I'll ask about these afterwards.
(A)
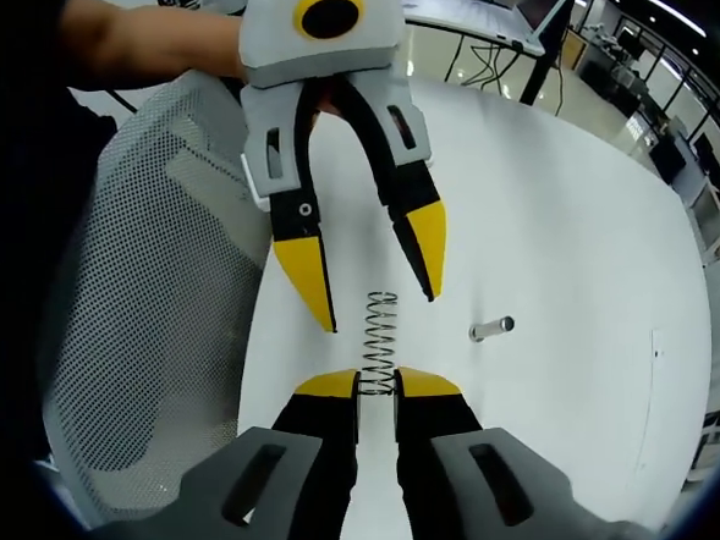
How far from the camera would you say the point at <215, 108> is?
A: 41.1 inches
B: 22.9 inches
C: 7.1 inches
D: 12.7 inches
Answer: C: 7.1 inches
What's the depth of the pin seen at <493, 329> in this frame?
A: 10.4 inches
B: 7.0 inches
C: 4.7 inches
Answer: B: 7.0 inches
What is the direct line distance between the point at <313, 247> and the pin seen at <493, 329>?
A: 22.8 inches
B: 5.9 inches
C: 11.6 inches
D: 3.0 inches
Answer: B: 5.9 inches
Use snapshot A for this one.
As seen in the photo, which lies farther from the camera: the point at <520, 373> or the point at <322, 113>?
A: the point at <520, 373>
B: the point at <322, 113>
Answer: B: the point at <322, 113>
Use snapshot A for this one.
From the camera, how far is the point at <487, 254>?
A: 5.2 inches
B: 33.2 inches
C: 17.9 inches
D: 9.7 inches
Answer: D: 9.7 inches
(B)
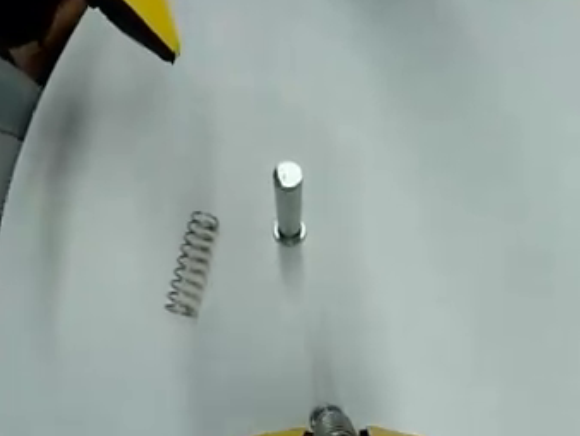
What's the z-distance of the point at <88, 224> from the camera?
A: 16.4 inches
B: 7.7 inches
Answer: B: 7.7 inches
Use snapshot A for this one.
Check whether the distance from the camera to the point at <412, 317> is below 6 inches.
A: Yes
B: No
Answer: B: No
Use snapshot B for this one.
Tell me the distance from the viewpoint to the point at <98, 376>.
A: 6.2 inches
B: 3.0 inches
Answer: A: 6.2 inches
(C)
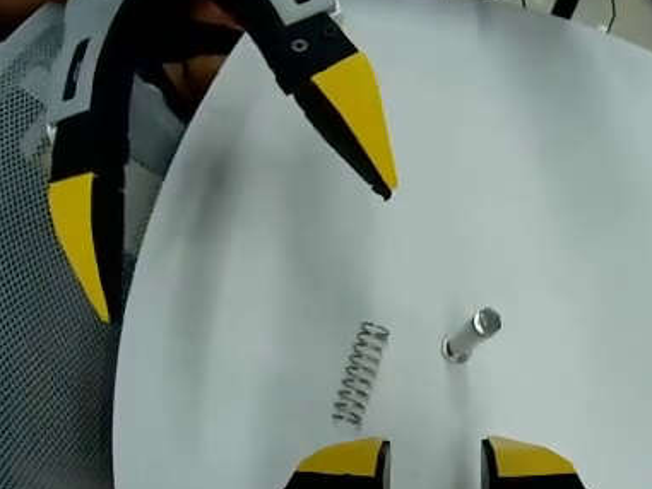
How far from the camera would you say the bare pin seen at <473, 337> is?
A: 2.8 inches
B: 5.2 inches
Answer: B: 5.2 inches
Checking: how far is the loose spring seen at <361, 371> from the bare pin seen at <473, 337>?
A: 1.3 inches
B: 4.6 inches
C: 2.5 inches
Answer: C: 2.5 inches
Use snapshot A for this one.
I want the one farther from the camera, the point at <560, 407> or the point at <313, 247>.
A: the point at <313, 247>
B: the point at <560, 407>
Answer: B: the point at <560, 407>
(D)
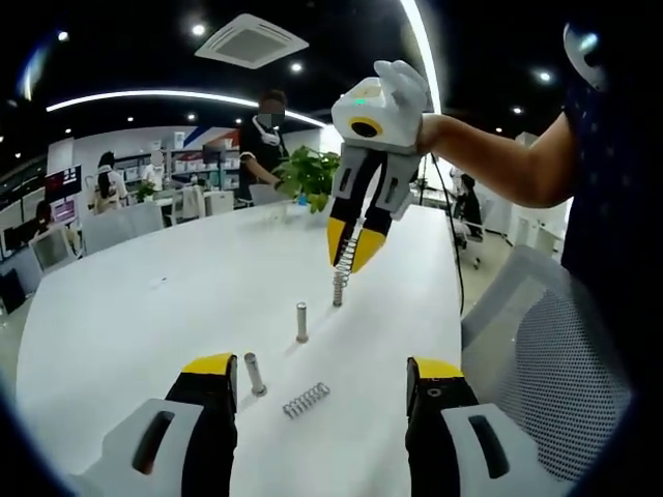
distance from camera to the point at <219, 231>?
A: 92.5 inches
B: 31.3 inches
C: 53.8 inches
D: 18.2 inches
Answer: B: 31.3 inches
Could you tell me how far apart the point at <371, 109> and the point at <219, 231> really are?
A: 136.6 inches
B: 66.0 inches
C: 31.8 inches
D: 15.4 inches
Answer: C: 31.8 inches
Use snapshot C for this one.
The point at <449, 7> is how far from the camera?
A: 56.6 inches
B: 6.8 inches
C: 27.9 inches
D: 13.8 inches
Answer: D: 13.8 inches
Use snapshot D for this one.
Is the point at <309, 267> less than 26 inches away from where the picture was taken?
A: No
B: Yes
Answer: B: Yes
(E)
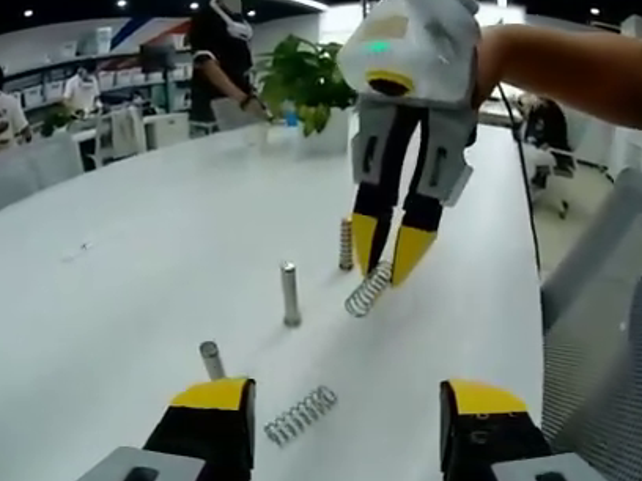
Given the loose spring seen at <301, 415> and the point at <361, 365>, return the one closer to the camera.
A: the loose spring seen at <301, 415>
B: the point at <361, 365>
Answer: A: the loose spring seen at <301, 415>
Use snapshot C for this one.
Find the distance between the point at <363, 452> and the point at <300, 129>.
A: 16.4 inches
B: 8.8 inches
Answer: B: 8.8 inches
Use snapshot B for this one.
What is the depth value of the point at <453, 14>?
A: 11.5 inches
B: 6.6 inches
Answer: A: 11.5 inches
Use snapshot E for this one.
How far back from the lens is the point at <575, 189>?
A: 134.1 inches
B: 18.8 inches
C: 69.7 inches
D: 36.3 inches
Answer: A: 134.1 inches
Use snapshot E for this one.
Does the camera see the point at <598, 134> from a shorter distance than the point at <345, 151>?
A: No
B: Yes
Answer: A: No
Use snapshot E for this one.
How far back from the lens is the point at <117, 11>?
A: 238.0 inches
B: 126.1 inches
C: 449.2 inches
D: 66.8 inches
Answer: B: 126.1 inches
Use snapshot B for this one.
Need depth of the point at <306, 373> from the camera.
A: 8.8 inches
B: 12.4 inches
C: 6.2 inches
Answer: C: 6.2 inches
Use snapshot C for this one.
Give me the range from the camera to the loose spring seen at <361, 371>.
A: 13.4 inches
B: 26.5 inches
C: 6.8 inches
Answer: C: 6.8 inches
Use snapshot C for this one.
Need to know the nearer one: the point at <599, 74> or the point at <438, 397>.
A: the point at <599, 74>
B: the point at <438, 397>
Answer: B: the point at <438, 397>
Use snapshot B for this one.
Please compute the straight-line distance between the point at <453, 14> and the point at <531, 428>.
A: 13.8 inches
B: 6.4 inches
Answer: A: 13.8 inches
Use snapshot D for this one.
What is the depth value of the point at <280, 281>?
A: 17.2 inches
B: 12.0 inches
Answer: A: 17.2 inches
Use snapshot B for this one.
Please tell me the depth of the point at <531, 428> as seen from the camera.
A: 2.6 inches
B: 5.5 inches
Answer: B: 5.5 inches
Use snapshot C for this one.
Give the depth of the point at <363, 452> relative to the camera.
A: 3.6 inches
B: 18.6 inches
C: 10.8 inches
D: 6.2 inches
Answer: A: 3.6 inches
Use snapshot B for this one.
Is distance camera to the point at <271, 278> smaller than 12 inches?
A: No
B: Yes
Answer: B: Yes
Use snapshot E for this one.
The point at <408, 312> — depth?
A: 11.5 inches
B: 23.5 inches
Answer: A: 11.5 inches
